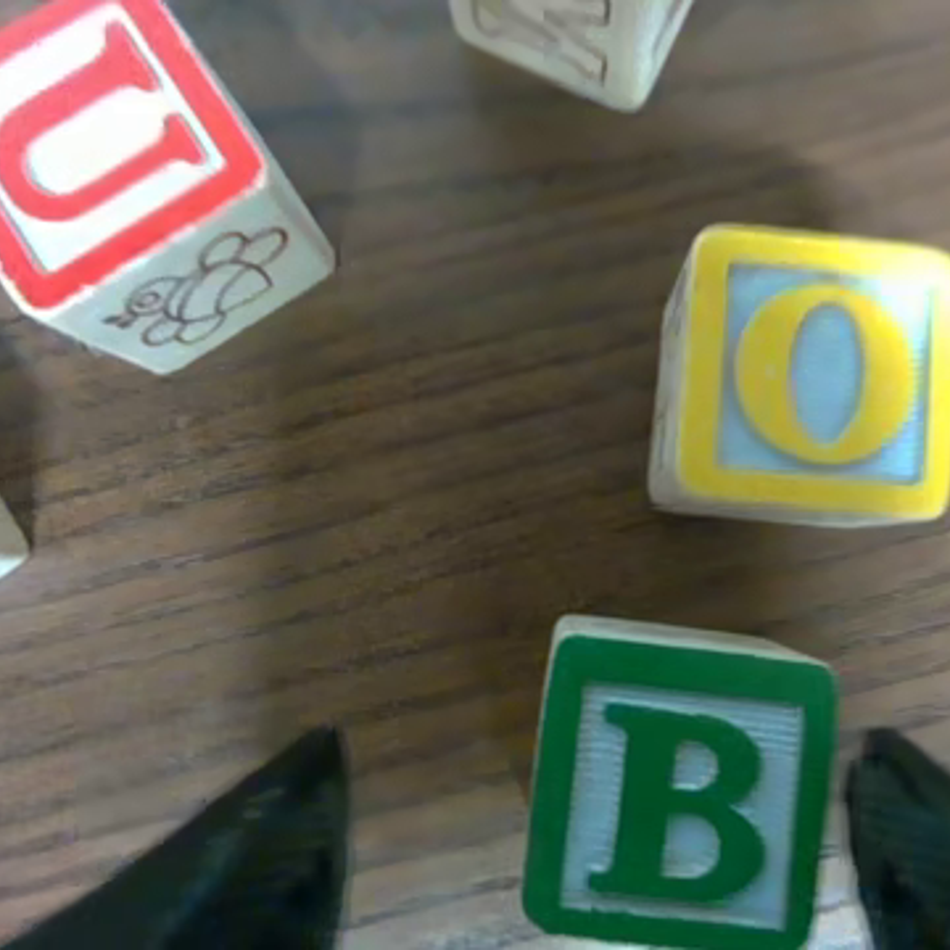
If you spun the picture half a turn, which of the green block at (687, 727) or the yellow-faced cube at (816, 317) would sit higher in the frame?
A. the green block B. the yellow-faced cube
A
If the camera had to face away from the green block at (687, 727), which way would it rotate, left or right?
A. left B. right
A
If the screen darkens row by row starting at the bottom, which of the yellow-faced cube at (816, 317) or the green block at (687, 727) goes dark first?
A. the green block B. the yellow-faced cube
A
